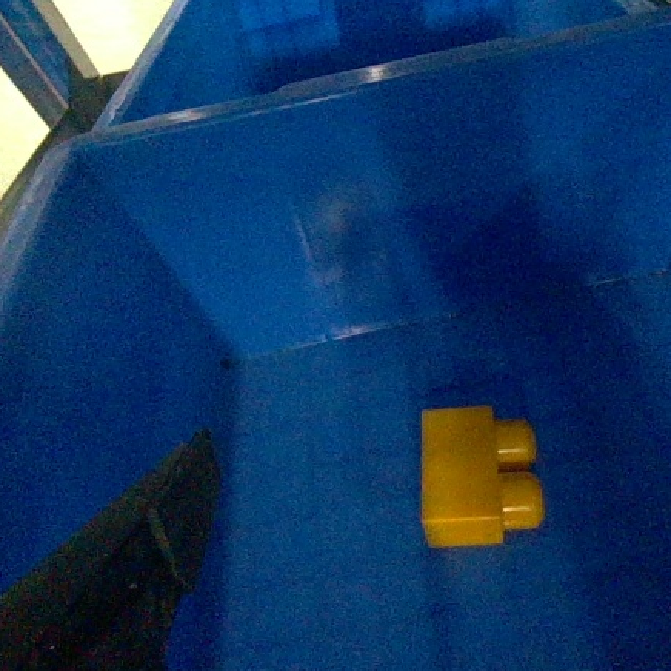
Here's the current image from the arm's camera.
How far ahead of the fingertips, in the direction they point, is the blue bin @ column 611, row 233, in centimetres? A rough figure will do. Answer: 29 cm
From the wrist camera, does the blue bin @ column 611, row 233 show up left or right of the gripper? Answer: Right
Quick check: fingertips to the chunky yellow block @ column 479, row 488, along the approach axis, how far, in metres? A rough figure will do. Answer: 0.14 m
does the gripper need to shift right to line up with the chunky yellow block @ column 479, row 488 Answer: Yes
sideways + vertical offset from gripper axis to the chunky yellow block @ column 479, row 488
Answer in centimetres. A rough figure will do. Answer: 3 cm right; 15 cm down
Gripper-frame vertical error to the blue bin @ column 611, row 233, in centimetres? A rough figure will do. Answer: 8 cm down
